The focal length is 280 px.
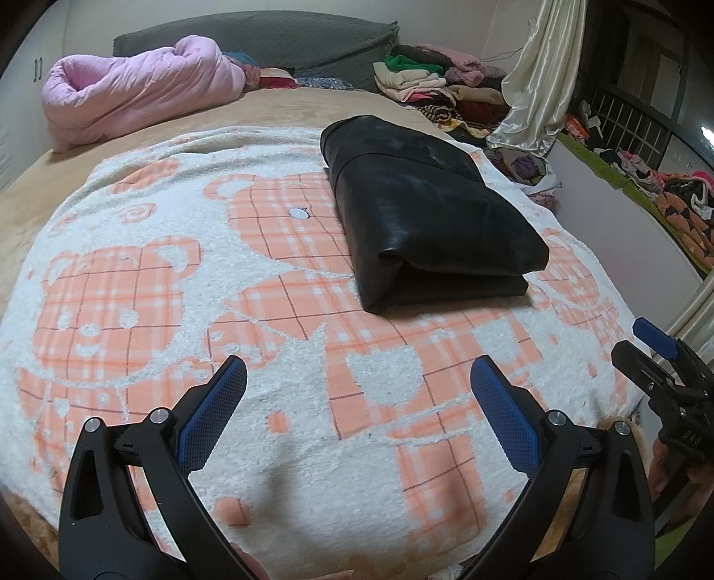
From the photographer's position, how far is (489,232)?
9.21 inches

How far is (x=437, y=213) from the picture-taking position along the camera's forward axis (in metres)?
0.23

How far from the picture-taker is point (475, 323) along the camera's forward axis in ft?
0.83

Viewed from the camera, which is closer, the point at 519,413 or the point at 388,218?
the point at 519,413

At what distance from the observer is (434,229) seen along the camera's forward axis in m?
0.22

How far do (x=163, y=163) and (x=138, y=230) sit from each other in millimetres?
200

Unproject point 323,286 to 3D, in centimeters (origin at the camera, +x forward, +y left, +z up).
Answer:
(25.8, 3.1, -0.2)

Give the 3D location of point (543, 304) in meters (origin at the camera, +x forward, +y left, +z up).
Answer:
(0.294, -0.240, -0.027)

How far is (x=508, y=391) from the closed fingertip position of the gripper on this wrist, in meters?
0.07

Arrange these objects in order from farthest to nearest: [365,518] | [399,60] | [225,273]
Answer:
[399,60] → [225,273] → [365,518]

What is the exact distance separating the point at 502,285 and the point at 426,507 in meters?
0.23

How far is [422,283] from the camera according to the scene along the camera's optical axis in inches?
9.63

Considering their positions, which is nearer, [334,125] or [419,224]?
[419,224]

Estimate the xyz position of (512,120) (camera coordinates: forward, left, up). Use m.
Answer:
(1.417, -1.071, 1.123)

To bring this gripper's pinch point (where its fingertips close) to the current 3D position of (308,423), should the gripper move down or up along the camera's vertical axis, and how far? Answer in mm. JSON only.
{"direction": "down", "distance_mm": 57}

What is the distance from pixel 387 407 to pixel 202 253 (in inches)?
9.19

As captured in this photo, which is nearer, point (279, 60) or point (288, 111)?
point (288, 111)

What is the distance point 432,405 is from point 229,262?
0.23 metres

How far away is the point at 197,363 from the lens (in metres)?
0.17

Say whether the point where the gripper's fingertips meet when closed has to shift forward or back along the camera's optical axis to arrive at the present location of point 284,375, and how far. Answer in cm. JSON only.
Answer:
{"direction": "forward", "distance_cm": 5.3}

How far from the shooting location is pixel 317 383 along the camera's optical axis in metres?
0.18

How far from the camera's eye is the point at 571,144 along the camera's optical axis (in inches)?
48.81

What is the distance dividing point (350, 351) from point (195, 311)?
0.14m

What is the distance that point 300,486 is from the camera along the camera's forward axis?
13.3 centimetres

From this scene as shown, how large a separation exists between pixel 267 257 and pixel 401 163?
17.6cm

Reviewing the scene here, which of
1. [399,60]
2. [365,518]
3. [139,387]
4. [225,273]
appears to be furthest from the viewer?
[399,60]

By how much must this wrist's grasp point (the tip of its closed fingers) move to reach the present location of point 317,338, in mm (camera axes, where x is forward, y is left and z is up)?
(82, 31, -8)
